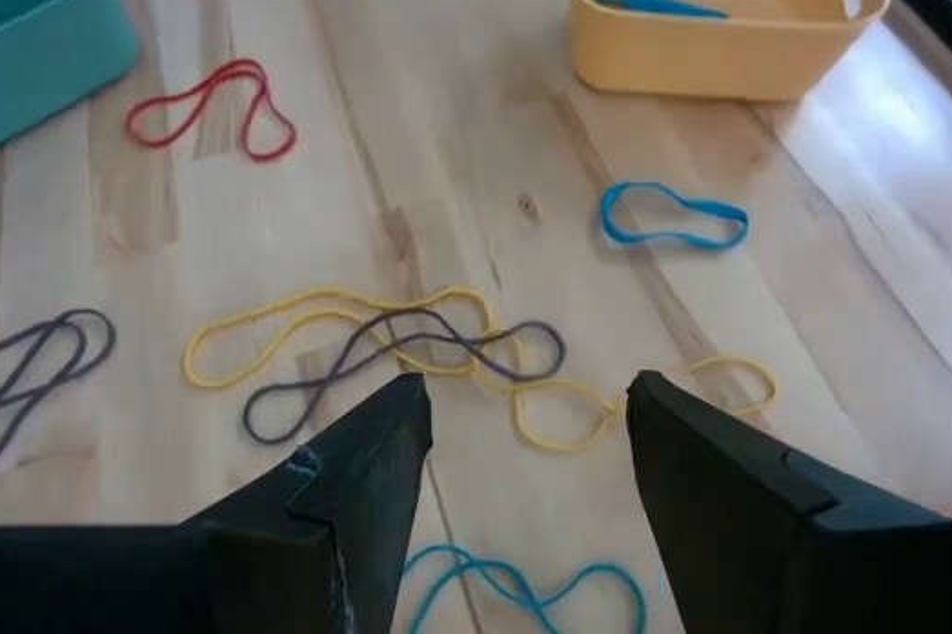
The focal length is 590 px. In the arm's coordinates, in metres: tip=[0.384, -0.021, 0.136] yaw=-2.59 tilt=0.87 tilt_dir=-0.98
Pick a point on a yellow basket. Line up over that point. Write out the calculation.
Yellow basket: pixel (758, 57)
Going straight down, the gripper lands at: (525, 522)
Offset right in the image ~ 0.122 m
Offset up in the image ~ 0.212 m
Image right, in the arm's axes = (cos(yaw), sin(yaw)) = (cos(-2.59), sin(-2.59)) = (-0.852, -0.524)
Image up, in the arm's axes = (-sin(yaw), cos(yaw)) = (0.524, -0.852)
Move = offset right * image right + offset up * image up = 0.122 * (-0.852, -0.524) + 0.212 * (0.524, -0.852) = (0.007, -0.245) m
New position = tip + move = (0.384, -0.021) + (0.007, -0.245) = (0.391, -0.266) m
Length of the move = sqrt(0.007**2 + (-0.245)**2) = 0.245 m
Lined up before the move (within 0.02 m)? 0.245 >= 0.02, so no
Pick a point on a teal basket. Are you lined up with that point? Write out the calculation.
Teal basket: pixel (17, 42)
Going straight down, the gripper lands at: (525, 522)
Offset right in the image ~ -0.244 m
Offset up in the image ~ 0.214 m
Image right, in the arm's axes = (cos(yaw), sin(yaw)) = (cos(-2.59), sin(-2.59)) = (-0.852, -0.524)
Image up, in the arm's axes = (-sin(yaw), cos(yaw)) = (0.524, -0.852)
Move = offset right * image right + offset up * image up = -0.244 * (-0.852, -0.524) + 0.214 * (0.524, -0.852) = (0.320, -0.054) m
New position = tip + move = (0.384, -0.021) + (0.320, -0.054) = (0.704, -0.075) m
Length of the move = sqrt(0.320**2 + (-0.054)**2) = 0.325 m
Lined up (within 0.02 m)? 0.325 >= 0.02, so no
